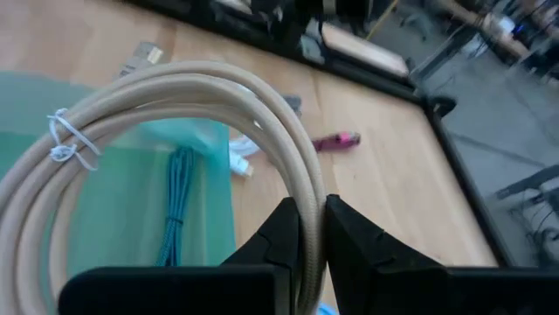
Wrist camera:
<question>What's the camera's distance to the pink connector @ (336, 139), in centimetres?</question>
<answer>42.3</answer>
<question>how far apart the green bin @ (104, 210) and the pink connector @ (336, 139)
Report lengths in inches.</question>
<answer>12.1</answer>
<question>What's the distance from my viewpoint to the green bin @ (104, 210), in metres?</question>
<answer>0.241</answer>
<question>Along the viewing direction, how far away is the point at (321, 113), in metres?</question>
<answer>0.463</answer>
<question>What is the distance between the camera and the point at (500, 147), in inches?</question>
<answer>120.0</answer>
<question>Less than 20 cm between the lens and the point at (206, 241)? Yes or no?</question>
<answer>no</answer>
